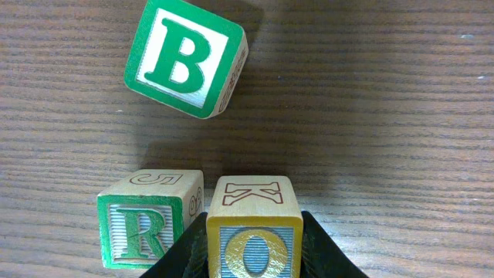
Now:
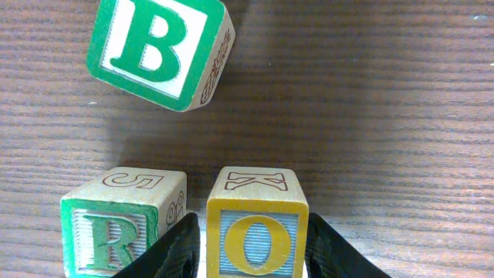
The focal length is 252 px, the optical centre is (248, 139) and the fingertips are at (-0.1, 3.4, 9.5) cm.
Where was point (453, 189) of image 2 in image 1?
[447, 191]
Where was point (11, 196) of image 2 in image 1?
[43, 195]
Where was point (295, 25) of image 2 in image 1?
[301, 43]
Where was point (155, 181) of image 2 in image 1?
[176, 178]
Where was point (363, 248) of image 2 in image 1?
[364, 246]
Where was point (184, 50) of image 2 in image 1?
[208, 67]
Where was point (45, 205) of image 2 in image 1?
[73, 204]
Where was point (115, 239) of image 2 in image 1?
[145, 230]
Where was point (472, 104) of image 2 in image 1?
[462, 113]
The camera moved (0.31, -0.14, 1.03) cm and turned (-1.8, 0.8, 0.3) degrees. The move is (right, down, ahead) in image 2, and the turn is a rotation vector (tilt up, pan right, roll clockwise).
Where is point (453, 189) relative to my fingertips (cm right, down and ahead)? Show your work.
Same point in image 1: (447, 191)
Lens distortion: small
With the camera's turn undone = (447, 191) rotated by (1.8, -0.8, -0.3) degrees = (440, 181)
Shift in x = 440 - 453 = -13 px
Pixels from centre = 440 - 248 = 192 px
Depth = (focal length · move right - pixels from centre · move ahead) / shift = (252 · 0.31 - 192 · 1.03) / (-13) = (78.12 - 197.76) / (-13) = -119.64 / (-13) = 9.2 cm
Right of the camera = (x - centre x) · depth / focal length = (453 - 248) · 9.2 / 252 = 7.5 cm
Down from the camera = (y - centre y) · depth / focal length = (189 - 139) · 9.2 / 252 = 1.8 cm
Offset = (right, down, depth) - fingertips = (7.5, 1.8, 9.2) - (-0.1, 3.4, 9.5) = (7.6, -1.6, -0.3) cm
Would closing now pinch that exact spot? no
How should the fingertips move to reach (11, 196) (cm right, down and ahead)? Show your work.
Same point in image 1: (43, 195)
Lens distortion: small
With the camera's turn undone = (43, 195) rotated by (1.8, -0.8, -0.3) degrees = (39, 188)
Shift in x = 39 - 11 = 28 px
Pixels from centre = 39 - 248 = -209 px
Depth = (focal length · move right - pixels from centre · move ahead) / shift = (252 · 0.31 - (-209) · 1.03) / 28 = (78.12 - (-215.27)) / 28 = 293.39 / 28 = 10.5 cm
Right of the camera = (x - centre x) · depth / focal length = (11 - 248) · 10.5 / 252 = -9.9 cm
Down from the camera = (y - centre y) · depth / focal length = (196 - 139) · 10.5 / 252 = 2.4 cm
Offset = (right, down, depth) - fingertips = (-9.9, 2.4, 10.5) - (-0.1, 3.4, 9.5) = (-9.8, -1.0, 1.0) cm
Would closing now pinch that exact spot? no
